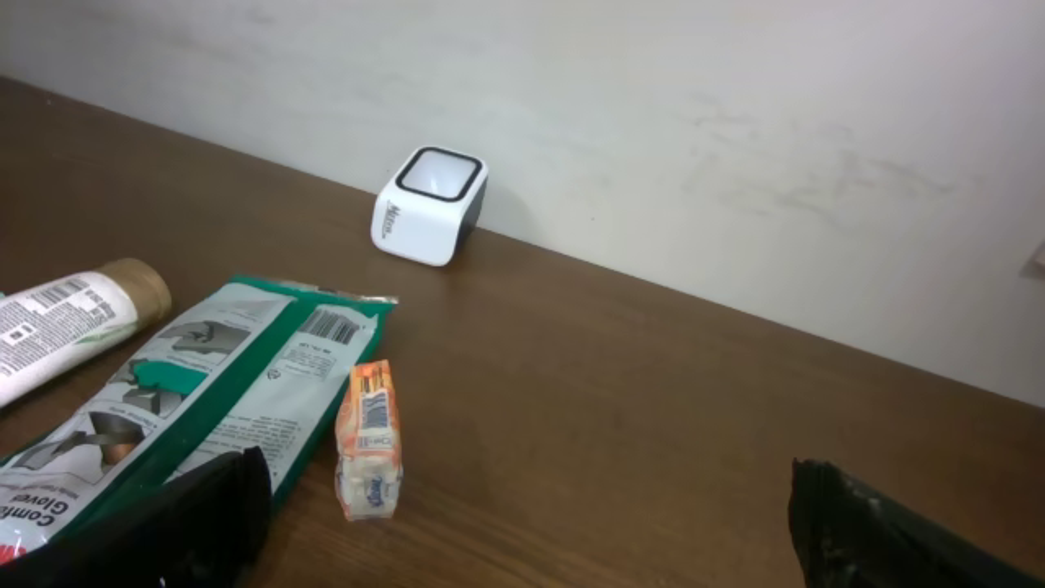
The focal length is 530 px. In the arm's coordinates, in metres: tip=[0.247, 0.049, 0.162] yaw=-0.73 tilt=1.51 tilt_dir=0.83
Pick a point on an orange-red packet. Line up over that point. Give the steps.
Orange-red packet: pixel (368, 481)
Where the gripper would land: below the picture
Gap right in the picture ≈ -0.049 m
Gap up in the picture ≈ 0.119 m
Picture right, in the arm's axes = (cos(yaw), sin(yaw)) = (cos(-0.73), sin(-0.73)) = (0.745, -0.667)
Picture up, in the arm's axes = (-sin(yaw), cos(yaw)) = (0.667, 0.745)
Move = gap right * picture right + gap up * picture up = -0.049 * (0.745, -0.667) + 0.119 * (0.667, 0.745) = (0.043, 0.121) m
Goal = tip + move = (0.247, 0.049) + (0.043, 0.121) = (0.290, 0.170) m
Length of the move = sqrt(0.043^2 + 0.121^2) = 0.128 m
Already lined up (within 0.02 m)? 0.128 >= 0.02, so no
